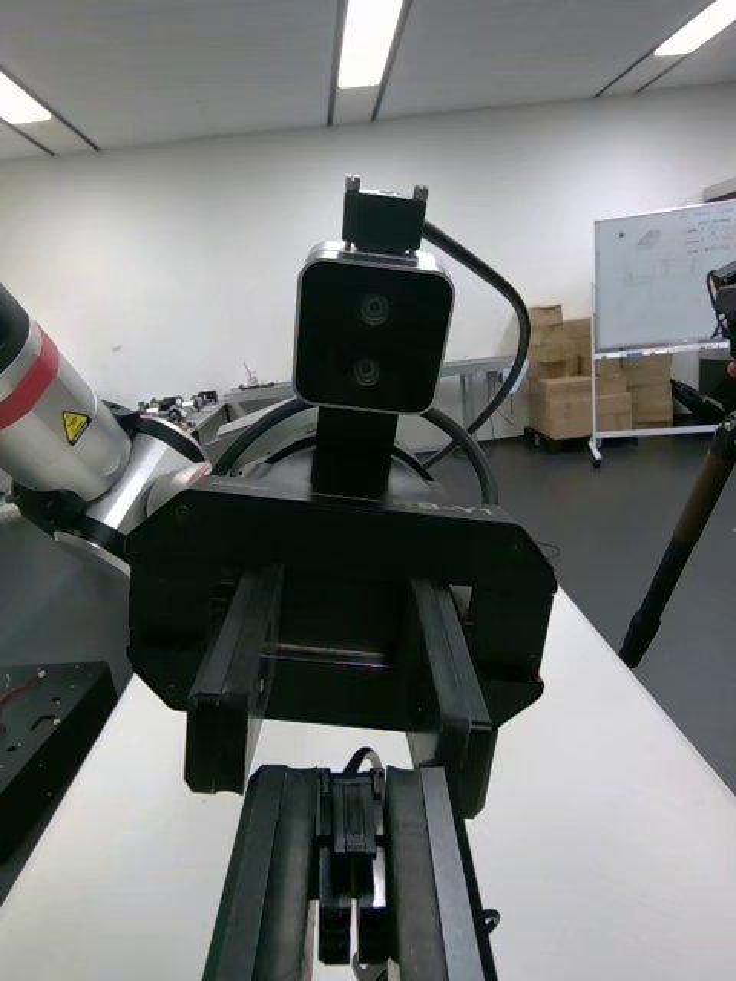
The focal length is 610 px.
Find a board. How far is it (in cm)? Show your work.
Pixel: (644, 281)
Opposite edges: (665, 212), (665, 344)
Size in pixels = 344 - 212 = 132 px
Real size: about 83.8 cm
Depth = focal length * real size / size in pixels = 610 * 83.8 / 132 = 387.3 cm
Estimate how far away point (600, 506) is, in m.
3.61
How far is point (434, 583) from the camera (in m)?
0.16
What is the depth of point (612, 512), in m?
3.50
